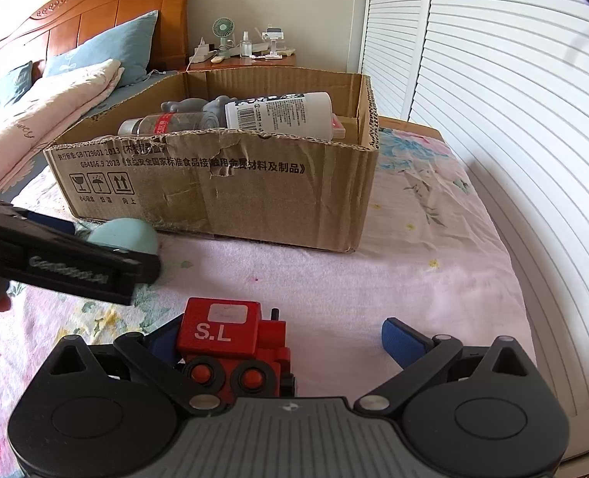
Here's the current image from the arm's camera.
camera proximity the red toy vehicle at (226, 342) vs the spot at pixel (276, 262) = red toy vehicle at (226, 342)
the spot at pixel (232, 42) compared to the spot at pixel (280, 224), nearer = spot at pixel (280, 224)
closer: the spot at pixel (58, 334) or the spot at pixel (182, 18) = spot at pixel (58, 334)
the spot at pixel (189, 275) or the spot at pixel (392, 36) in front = spot at pixel (189, 275)
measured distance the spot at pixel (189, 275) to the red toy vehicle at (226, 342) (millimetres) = 84
